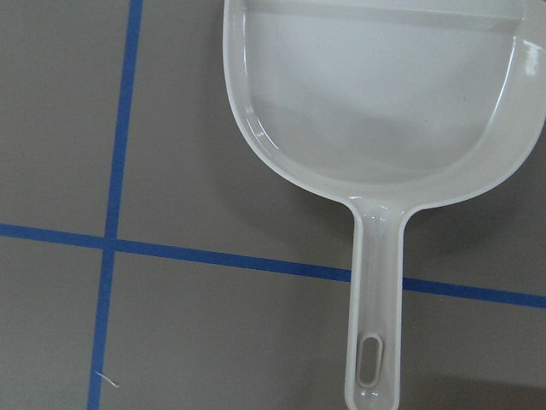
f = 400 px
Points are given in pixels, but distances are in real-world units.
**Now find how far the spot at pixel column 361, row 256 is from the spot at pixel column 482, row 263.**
13.5 cm

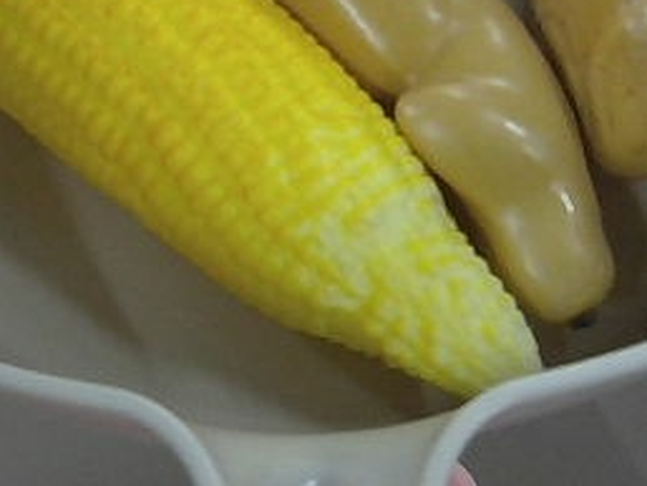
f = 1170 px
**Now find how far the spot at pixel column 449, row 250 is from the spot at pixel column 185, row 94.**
4.6 cm

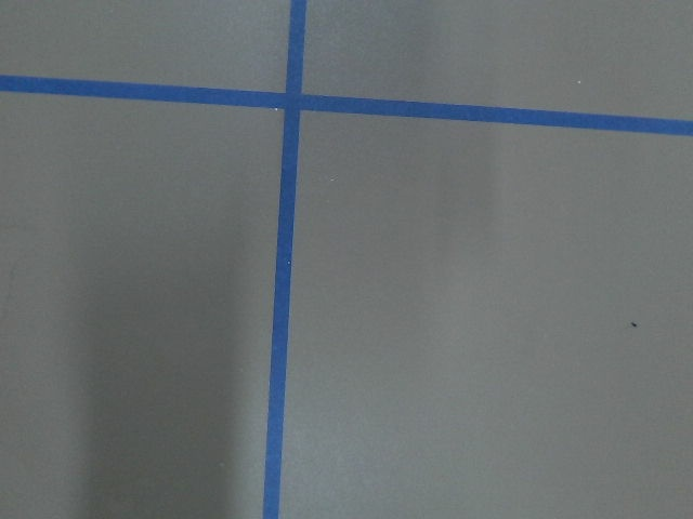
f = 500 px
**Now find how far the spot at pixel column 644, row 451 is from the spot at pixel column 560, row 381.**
7.5 cm

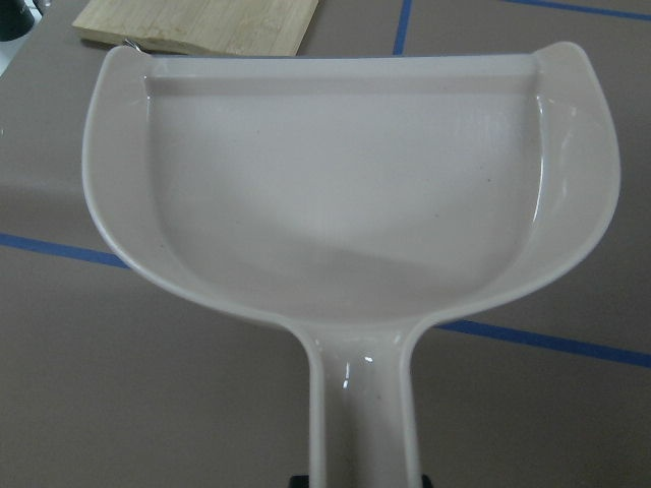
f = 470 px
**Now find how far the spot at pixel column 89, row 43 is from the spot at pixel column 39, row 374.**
35.2 cm

